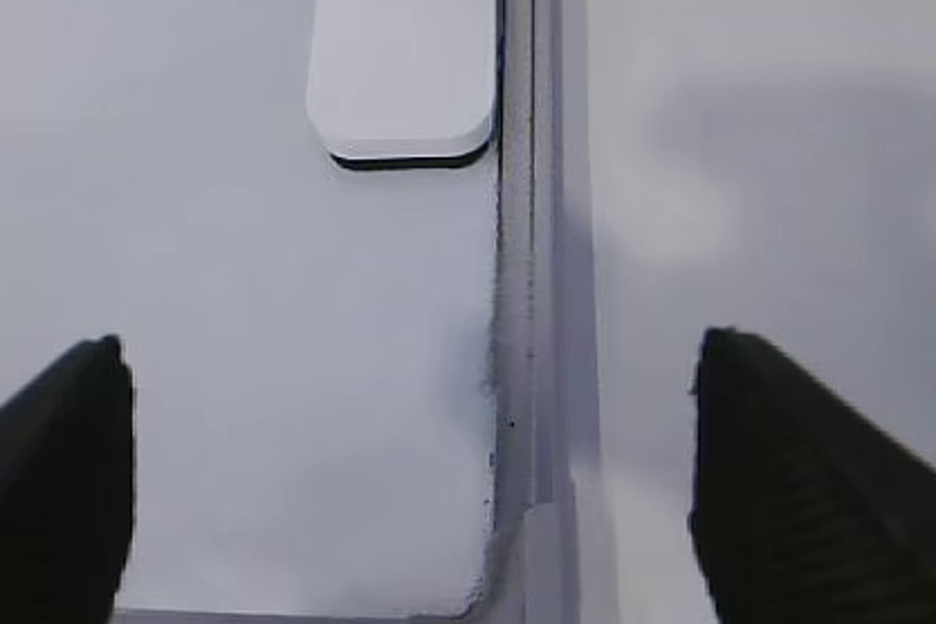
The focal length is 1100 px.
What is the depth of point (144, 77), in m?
0.40
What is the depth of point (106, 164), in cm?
38.1
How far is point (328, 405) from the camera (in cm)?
31.2
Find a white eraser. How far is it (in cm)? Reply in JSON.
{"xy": [405, 30], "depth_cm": 38.2}
